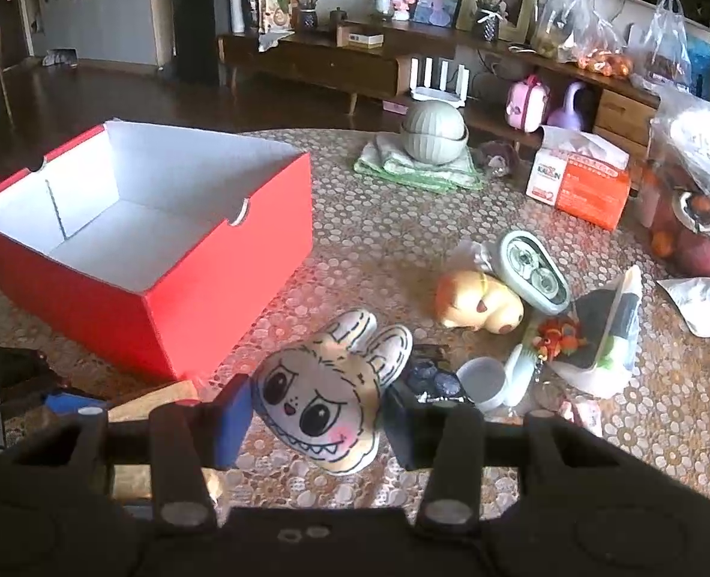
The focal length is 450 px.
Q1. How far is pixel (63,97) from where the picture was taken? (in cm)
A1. Estimated at 252.2 centimeters.

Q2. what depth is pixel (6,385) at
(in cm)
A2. Its depth is about 19.8 centimeters.

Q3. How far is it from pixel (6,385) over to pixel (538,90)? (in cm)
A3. About 175.3 centimeters.

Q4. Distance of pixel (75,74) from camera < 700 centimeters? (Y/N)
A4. Y

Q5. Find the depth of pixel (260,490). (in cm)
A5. I'd say 25.4 centimeters.

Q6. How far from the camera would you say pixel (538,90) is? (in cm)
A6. It's roughly 147.2 centimeters from the lens.

